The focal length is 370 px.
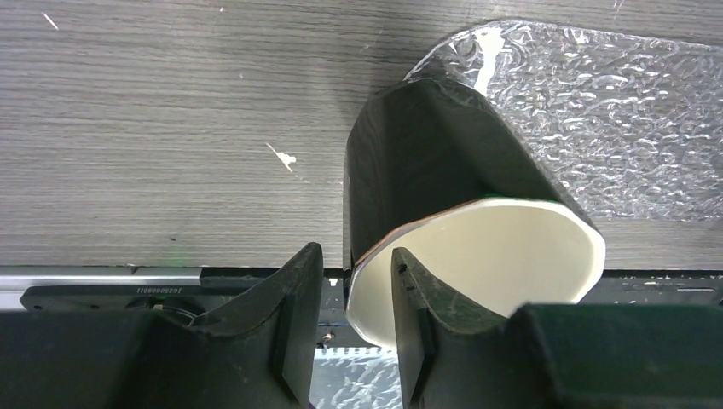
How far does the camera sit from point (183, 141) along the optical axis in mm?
206

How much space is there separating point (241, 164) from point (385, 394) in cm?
34.4

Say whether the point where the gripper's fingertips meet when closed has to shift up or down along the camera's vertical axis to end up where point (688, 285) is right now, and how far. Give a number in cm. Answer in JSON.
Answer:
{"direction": "down", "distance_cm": 5.5}

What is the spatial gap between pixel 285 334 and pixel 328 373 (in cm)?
35.2

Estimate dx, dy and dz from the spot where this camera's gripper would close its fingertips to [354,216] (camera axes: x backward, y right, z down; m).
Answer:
(0.029, 0.000, -0.015)

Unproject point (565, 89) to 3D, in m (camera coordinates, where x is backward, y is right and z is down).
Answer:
(-0.199, 0.111, -0.064)

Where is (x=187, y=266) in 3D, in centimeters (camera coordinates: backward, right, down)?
(-27.5, -13.0, 4.4)

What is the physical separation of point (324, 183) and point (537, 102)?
0.13m

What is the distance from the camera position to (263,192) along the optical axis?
23.4 centimetres

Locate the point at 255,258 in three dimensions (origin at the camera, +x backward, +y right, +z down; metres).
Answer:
(-0.274, -0.079, 0.038)

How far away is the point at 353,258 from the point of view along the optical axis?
108 millimetres

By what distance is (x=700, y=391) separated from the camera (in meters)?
0.03

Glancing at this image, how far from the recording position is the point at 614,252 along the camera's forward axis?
29.7 centimetres

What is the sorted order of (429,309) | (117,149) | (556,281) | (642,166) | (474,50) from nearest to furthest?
(429,309) → (556,281) → (474,50) → (117,149) → (642,166)

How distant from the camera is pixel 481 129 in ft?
0.40

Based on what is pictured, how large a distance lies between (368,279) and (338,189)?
118mm

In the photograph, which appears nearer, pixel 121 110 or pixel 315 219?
pixel 121 110

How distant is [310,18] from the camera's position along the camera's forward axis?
0.554 ft

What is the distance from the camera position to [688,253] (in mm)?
305

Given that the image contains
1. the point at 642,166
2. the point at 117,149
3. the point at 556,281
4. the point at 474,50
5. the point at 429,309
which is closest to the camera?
the point at 429,309

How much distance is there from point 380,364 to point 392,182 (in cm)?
32.6

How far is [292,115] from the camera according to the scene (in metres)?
0.20

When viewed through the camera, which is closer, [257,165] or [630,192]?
[257,165]

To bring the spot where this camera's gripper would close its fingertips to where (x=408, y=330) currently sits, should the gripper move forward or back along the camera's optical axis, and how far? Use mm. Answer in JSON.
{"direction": "back", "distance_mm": 57}

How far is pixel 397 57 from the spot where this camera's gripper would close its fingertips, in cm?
10.1

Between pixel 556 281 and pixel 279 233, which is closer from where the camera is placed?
pixel 556 281

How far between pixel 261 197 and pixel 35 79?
125 millimetres
